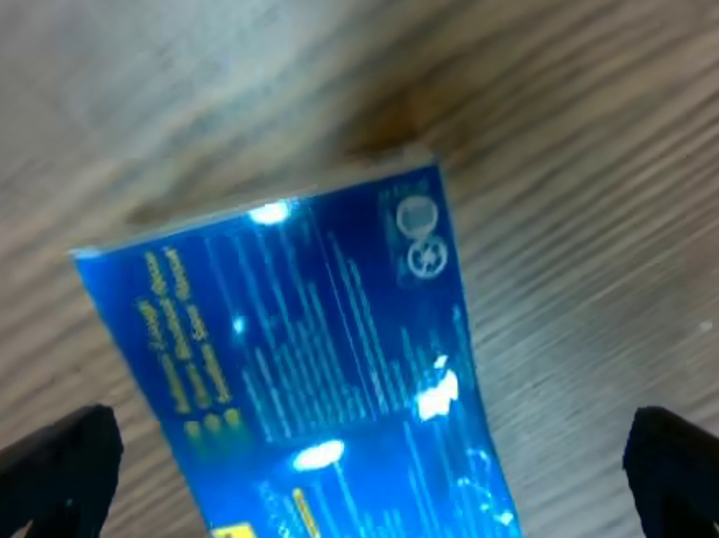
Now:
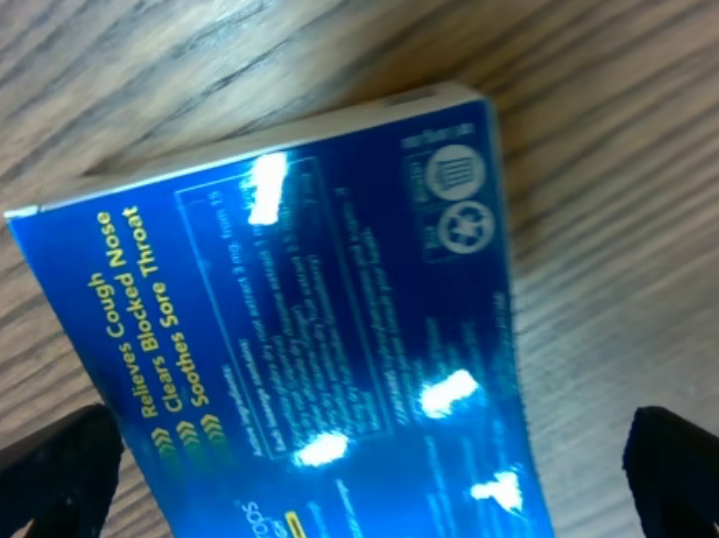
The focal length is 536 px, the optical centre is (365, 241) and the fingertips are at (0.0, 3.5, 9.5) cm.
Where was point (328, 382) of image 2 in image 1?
[325, 380]
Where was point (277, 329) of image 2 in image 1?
[284, 339]
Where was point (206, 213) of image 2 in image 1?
[228, 251]
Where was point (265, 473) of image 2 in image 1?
[275, 456]
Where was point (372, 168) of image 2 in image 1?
[354, 215]
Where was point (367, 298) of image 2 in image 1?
[354, 314]
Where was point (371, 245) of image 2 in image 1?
[355, 273]
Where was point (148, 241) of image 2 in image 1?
[185, 274]
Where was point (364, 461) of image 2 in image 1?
[355, 444]
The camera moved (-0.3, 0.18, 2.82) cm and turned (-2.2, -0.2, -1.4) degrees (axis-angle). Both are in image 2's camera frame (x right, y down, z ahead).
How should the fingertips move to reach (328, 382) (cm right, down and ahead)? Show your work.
Same point in image 1: (325, 380)
Lens distortion: small
Corrected for the turn = (325, 380) rotated by (2.2, 0.2, 1.4) degrees = (324, 357)
Shift in y = 357 − 382 = -25 px
Pixels from centre = 357 − 241 = 116 px
Depth = (focal length × move down − pixels from centre × move ahead) / shift = (536 × 0.18 − 116 × 2.82) / (-25) = (96.48 − 327.12) / (-25) = -230.64 / (-25) = 9.2 cm
Right of the camera = (x − centre x) × depth / focal length = (328 − 365) × 9.2 / 536 = -0.6 cm
Down from the camera = (y − centre y) × depth / focal length = (382 − 241) × 9.2 / 536 = 2.4 cm
From the fingertips = (right, down, depth) − fingertips = (-0.6, 2.4, 9.2) − (0.0, 3.5, 9.5) = (-0.6, -1.1, -0.3) cm
Is that point where the fingertips would close? maybe
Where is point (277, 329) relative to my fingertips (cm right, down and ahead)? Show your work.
Same point in image 1: (284, 339)
Lens distortion: small
Corrected for the turn = (284, 339) rotated by (2.2, 0.2, 1.4) degrees = (284, 316)
Shift in y = 316 − 329 = -13 px
Pixels from centre = 316 − 241 = 75 px
Depth = (focal length × move down − pixels from centre × move ahead) / shift = (536 × 0.18 − 75 × 2.82) / (-13) = (96.48 − 211.5) / (-13) = -115.02 / (-13) = 8.8 cm
Right of the camera = (x − centre x) × depth / focal length = (277 − 365) × 8.8 / 536 = -1.4 cm
Down from the camera = (y − centre y) × depth / focal length = (329 − 241) × 8.8 / 536 = 1.4 cm
From the fingertips = (right, down, depth) − fingertips = (-1.4, 1.4, 8.8) − (0.0, 3.5, 9.5) = (-1.4, -2.1, -0.7) cm
Is that point where the fingertips would close? no
